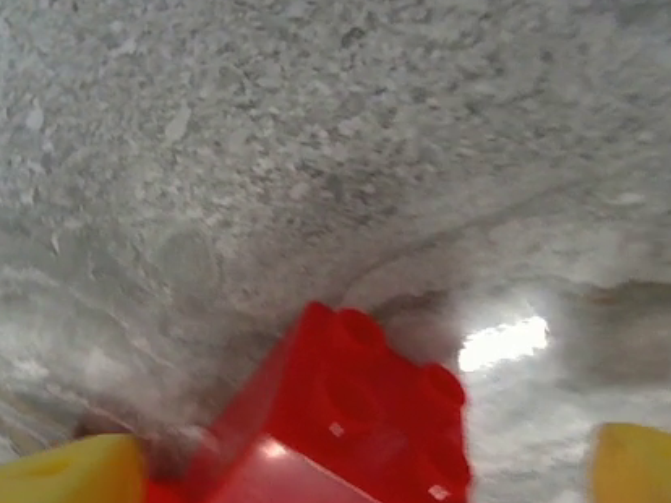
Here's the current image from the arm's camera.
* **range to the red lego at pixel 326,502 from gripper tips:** 16 mm
